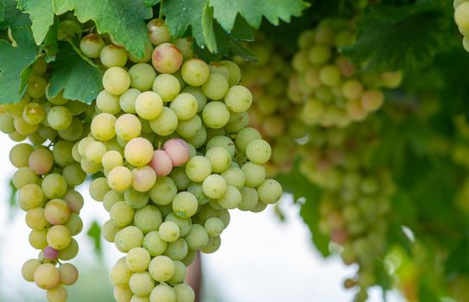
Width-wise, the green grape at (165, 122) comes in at 1.7 centimeters.
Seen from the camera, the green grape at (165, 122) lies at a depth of 66.3 centimeters.
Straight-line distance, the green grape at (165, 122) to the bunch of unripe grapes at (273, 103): 29.8 centimeters.
